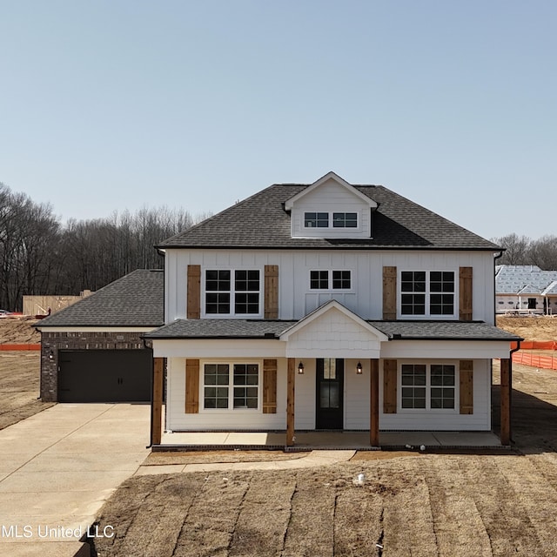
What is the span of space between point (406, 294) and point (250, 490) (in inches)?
325

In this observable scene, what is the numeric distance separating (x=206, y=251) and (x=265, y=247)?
1768 mm

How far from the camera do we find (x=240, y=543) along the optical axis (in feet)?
28.5

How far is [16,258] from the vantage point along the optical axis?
7238 cm

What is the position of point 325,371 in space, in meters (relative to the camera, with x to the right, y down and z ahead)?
(1.40, 2.73, 16.36)

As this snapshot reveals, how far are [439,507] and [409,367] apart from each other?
21.5 ft

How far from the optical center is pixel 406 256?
55.1 ft

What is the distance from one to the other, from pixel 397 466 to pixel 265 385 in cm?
506

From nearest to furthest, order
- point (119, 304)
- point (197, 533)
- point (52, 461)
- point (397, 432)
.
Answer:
point (197, 533) < point (52, 461) < point (397, 432) < point (119, 304)

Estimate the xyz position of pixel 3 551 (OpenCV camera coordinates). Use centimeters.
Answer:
(-402, 398, 812)

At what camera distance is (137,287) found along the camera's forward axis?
78.1ft

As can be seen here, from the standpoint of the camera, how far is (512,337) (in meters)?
14.5

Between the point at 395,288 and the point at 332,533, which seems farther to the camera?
the point at 395,288

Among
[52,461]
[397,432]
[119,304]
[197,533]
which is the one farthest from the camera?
[119,304]

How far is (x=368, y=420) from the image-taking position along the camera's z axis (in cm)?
1614

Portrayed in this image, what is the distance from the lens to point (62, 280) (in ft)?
257

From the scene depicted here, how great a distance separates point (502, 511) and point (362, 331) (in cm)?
568

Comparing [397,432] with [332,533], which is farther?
[397,432]

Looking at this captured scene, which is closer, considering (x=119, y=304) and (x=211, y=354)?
(x=211, y=354)

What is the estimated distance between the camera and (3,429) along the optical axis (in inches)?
660

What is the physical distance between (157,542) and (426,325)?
393 inches

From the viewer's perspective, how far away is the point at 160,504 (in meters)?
10.2

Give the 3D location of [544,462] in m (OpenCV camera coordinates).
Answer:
(6.06, 4.19, 12.67)
